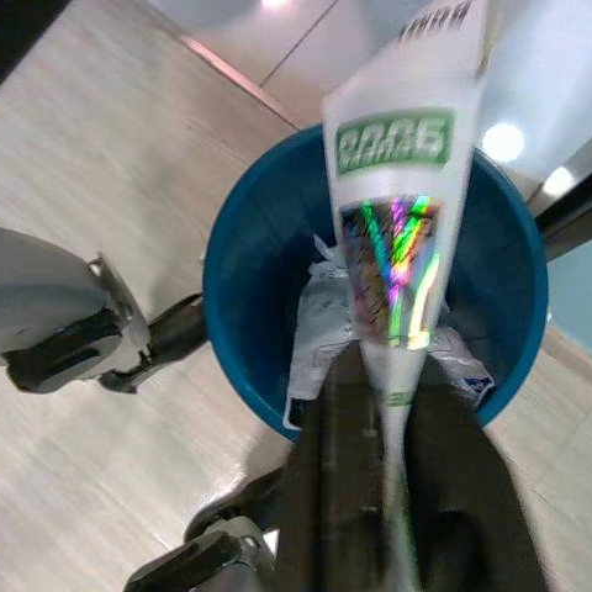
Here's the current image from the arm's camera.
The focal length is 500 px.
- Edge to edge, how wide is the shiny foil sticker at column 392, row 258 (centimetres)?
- 1.4 centimetres
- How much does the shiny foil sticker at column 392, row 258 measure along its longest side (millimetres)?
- 22 millimetres
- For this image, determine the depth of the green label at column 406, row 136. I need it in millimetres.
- 74 millimetres
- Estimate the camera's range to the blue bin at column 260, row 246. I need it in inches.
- 20.3 inches
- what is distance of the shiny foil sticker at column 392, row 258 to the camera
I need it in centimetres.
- 7.6 centimetres
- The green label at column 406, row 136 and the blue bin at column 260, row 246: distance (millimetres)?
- 452 millimetres
